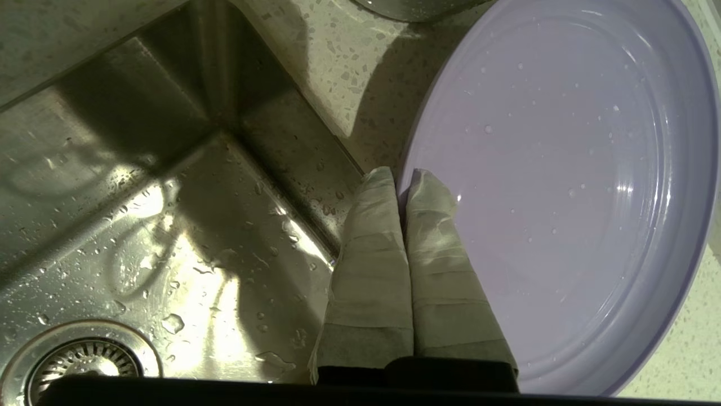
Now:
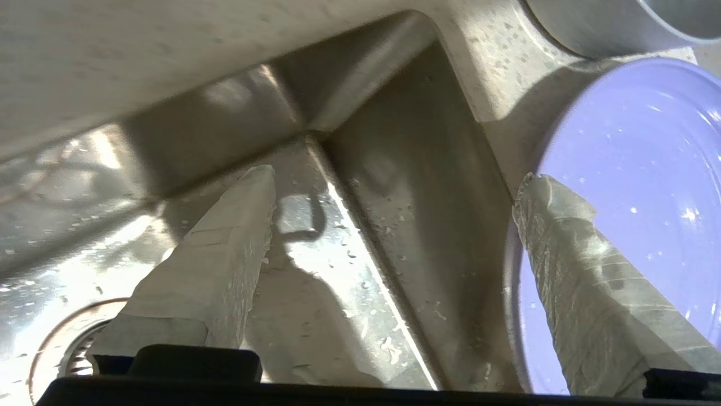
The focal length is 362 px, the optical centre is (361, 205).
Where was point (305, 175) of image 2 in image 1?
[229, 173]
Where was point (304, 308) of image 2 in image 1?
[255, 301]
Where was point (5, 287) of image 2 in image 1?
out of view
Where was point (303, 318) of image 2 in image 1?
[257, 310]
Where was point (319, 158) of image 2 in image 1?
[239, 154]
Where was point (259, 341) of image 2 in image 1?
hidden
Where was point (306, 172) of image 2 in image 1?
[229, 170]
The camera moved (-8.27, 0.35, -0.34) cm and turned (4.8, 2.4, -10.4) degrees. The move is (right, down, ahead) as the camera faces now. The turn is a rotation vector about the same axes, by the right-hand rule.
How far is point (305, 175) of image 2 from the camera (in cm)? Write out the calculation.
In image 1: (229, 173)
Lens distortion: small
With the camera's turn undone = (229, 173) rotated by (-4.8, -2.4, 10.4) degrees = (218, 178)
Disparity in x = 218 - 305 = -87 px
Pixels from centre = 218 - 361 = -143 px
Depth = (focal length * move right - pixels from centre * move ahead) / disparity = (362 * (-8.27) - (-143) * (-0.34)) / (-87) = (-2993.74 - 48.62) / (-87) = -3042.36 / (-87) = 35.0 cm
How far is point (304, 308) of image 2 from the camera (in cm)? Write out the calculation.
In image 1: (255, 301)
Lens distortion: small
With the camera's turn undone = (255, 301) rotated by (-4.8, -2.4, 10.4) degrees = (216, 313)
Disparity in x = 216 - 304 = -88 px
Pixels from centre = 216 - 361 = -145 px
Depth = (focal length * move right - pixels from centre * move ahead) / disparity = (362 * (-8.27) - (-145) * (-0.34)) / (-88) = (-2993.74 - 49.3) / (-88) = -3043.04 / (-88) = 34.6 cm
